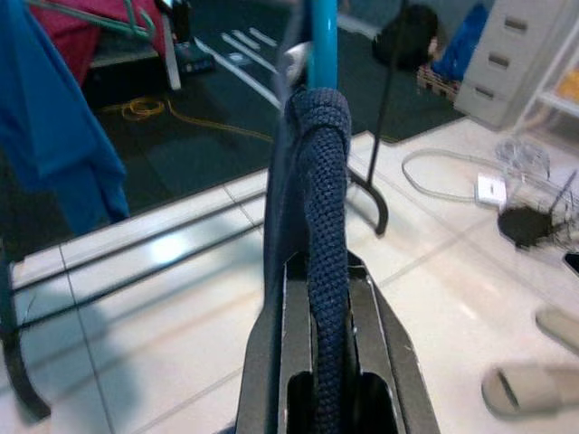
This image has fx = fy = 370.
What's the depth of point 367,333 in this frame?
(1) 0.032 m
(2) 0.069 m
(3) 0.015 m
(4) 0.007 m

2

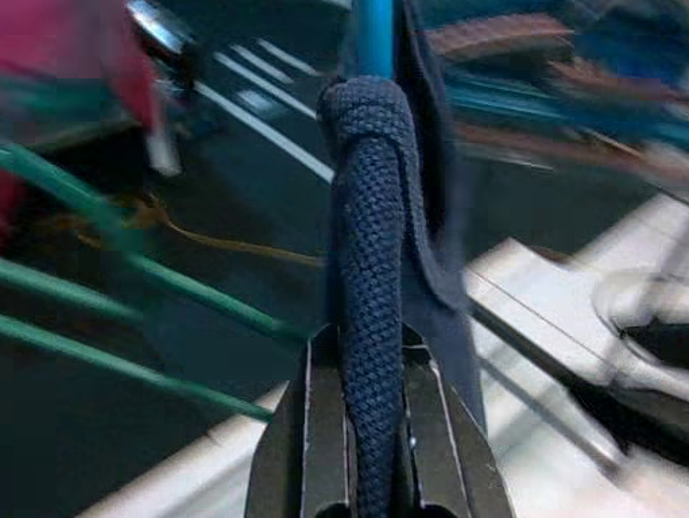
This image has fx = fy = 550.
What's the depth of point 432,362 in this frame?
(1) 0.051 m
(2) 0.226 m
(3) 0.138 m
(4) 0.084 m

4

